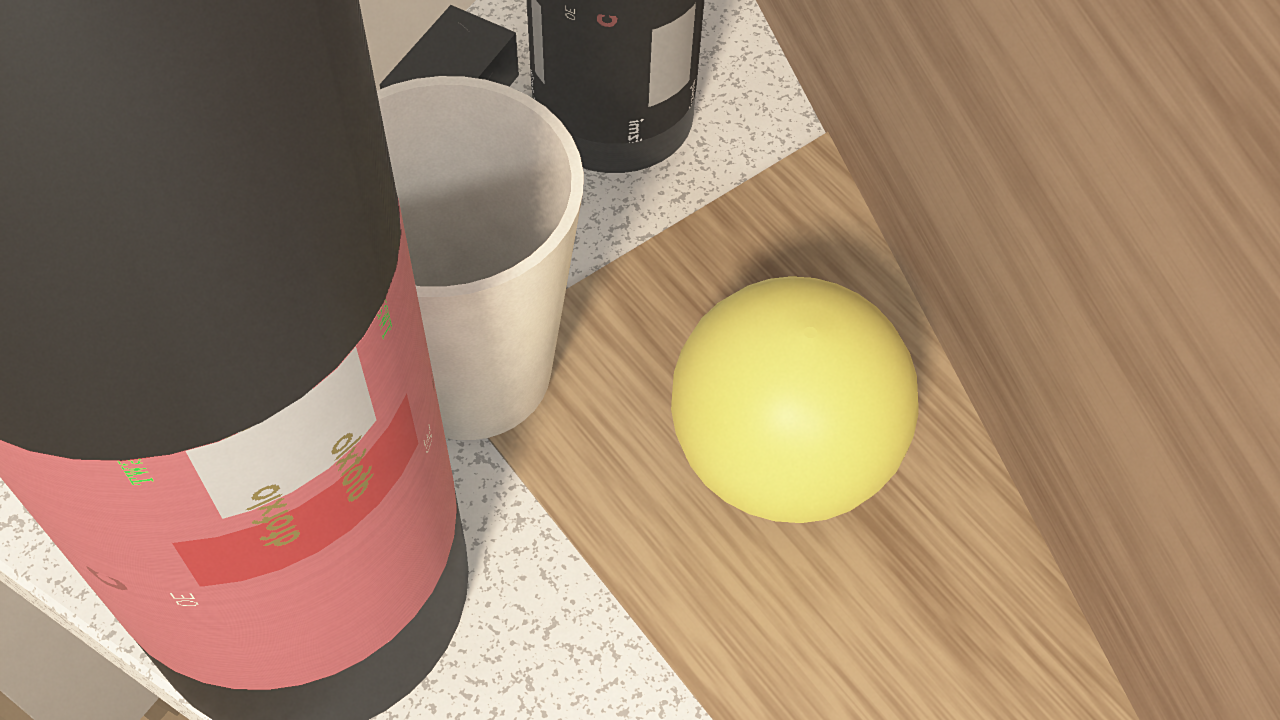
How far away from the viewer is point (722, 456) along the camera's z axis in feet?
1.133

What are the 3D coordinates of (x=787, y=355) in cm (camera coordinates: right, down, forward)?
(3.7, -0.1, 33.6)

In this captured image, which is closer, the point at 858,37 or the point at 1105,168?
the point at 1105,168

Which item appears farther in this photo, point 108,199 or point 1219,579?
point 1219,579

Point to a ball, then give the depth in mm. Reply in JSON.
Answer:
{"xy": [795, 399], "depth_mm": 334}

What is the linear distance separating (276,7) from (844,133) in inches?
11.98

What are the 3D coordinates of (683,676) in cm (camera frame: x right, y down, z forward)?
(1.2, 8.4, 36.0)

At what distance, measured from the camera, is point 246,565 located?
0.850 feet

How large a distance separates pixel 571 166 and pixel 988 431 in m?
0.153

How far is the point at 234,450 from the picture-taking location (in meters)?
0.225

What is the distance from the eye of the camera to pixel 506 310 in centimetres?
33.0

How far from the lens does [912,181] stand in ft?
1.336

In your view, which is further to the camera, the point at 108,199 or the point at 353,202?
the point at 353,202

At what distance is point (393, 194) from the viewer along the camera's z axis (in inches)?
9.27

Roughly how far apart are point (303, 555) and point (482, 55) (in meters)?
0.234

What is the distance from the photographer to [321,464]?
0.803 ft

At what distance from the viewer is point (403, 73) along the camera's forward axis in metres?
0.446

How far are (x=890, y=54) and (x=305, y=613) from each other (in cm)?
23.4
